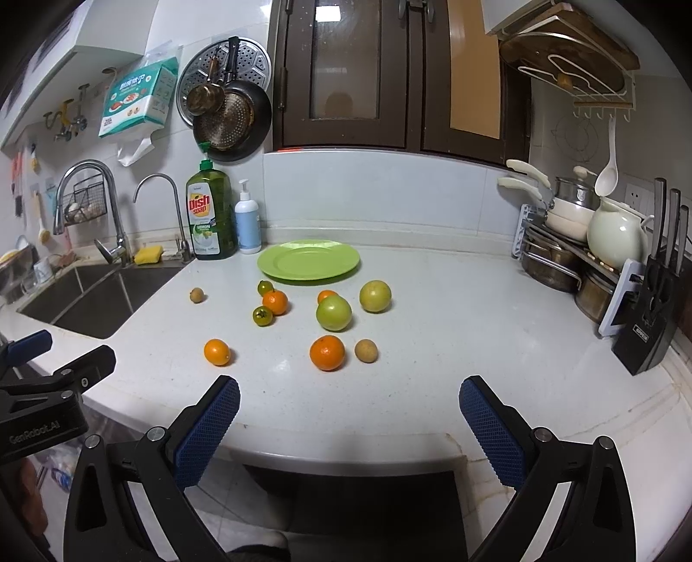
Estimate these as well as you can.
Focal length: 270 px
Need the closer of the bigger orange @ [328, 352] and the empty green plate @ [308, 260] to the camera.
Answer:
The bigger orange.
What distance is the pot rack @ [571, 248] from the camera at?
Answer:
About 43.5 centimetres.
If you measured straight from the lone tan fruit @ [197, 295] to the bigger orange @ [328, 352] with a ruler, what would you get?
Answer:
About 28.6 centimetres.
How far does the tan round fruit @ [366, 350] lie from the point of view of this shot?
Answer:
About 32.0 centimetres.
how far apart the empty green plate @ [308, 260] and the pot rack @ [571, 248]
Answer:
About 60.8 centimetres.
